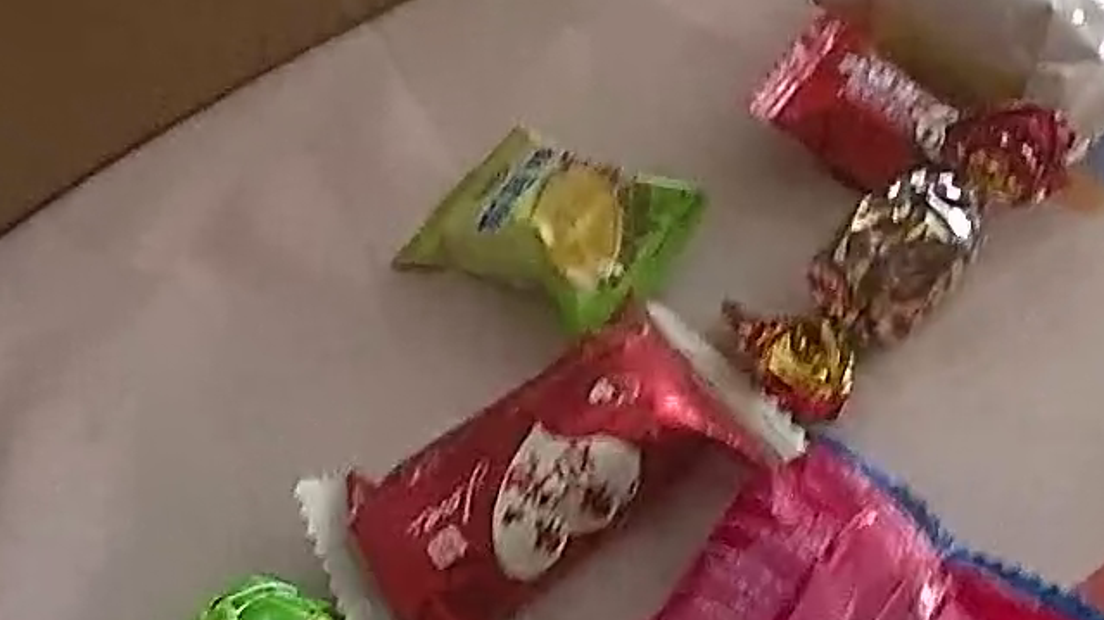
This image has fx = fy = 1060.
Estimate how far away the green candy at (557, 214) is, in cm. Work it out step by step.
Actual size ≈ 2.2 cm
Endpoints: (525, 294), (580, 158)
Size in the image = √((580 − 525)² + (294 − 158)²) = 147 px
Distance = focal length × actual size ÷ size in the image = 1060 × 2.2 ÷ 147 = 15.9 cm
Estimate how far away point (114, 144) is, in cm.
18.1
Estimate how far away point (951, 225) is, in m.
0.144
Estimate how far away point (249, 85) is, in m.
0.193
